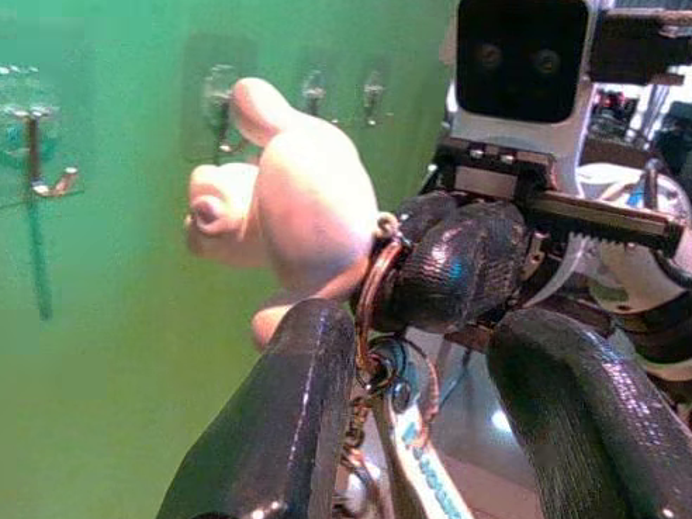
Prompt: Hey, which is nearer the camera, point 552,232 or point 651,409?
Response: Point 651,409.

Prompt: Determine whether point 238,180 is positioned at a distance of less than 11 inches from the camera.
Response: Yes.

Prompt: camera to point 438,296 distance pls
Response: 4.4 inches.

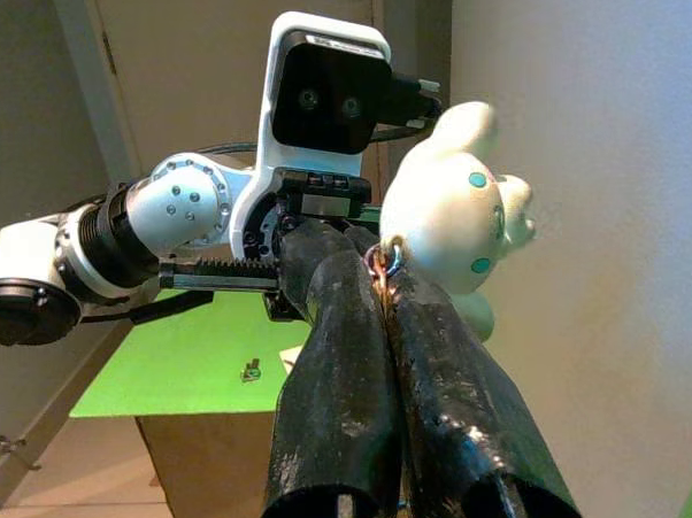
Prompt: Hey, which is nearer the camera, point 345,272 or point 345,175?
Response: Point 345,272.

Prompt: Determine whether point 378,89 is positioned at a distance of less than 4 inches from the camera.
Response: No.

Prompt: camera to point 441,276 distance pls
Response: 4.1 inches.

